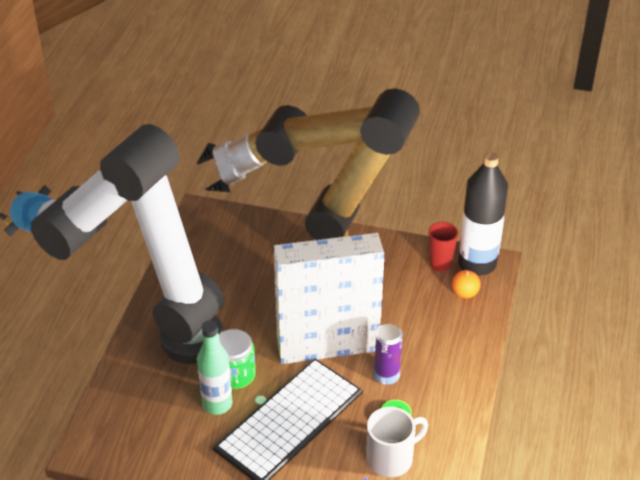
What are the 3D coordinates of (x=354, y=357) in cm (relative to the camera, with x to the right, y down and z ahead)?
(7.2, 24.6, 246.3)

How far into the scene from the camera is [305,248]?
228.2cm

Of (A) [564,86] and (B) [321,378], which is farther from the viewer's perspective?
(A) [564,86]

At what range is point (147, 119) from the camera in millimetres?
4098

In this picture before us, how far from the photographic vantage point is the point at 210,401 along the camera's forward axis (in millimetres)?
2329

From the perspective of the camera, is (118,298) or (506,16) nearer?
(118,298)

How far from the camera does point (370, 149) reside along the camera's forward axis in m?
2.312

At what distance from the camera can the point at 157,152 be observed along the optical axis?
2176 millimetres

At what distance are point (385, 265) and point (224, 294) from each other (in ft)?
1.213

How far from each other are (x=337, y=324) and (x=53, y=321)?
1.308 meters

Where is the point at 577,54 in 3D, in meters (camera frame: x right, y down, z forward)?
(0.959, -0.691, 4.378)

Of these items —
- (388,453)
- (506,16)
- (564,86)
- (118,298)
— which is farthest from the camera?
(506,16)

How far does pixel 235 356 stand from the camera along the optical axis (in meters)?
2.334

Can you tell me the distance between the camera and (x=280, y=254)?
2270mm

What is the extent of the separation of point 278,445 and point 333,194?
53.0cm

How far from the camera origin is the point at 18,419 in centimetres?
316.4

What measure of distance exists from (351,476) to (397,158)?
185.7cm
